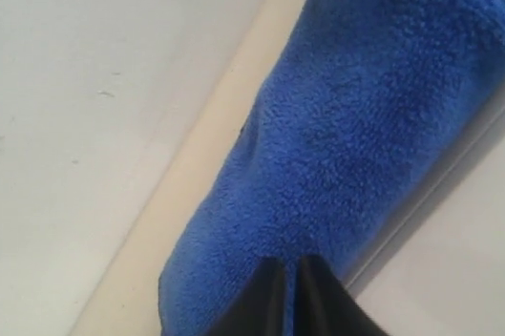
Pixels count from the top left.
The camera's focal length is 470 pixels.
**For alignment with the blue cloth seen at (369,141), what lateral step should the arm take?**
18 mm right

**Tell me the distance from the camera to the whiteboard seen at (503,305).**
129 mm

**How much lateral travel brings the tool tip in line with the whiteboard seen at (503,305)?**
56 mm right

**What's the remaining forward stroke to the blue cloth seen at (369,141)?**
14 mm

